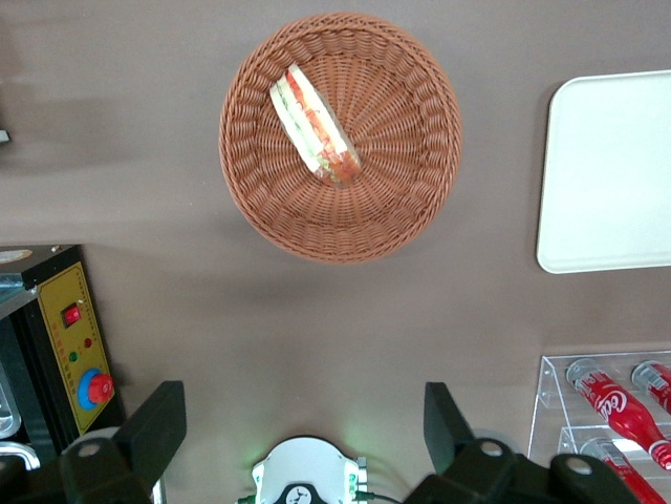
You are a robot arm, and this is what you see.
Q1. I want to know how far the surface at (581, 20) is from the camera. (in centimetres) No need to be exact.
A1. 49 centimetres

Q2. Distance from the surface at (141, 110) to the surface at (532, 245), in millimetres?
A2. 570 millimetres

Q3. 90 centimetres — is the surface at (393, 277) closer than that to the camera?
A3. Yes

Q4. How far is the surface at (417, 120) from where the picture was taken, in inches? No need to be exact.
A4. 20 inches

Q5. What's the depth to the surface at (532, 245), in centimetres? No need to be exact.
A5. 59 centimetres

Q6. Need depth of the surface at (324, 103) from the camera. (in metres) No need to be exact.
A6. 0.45 metres

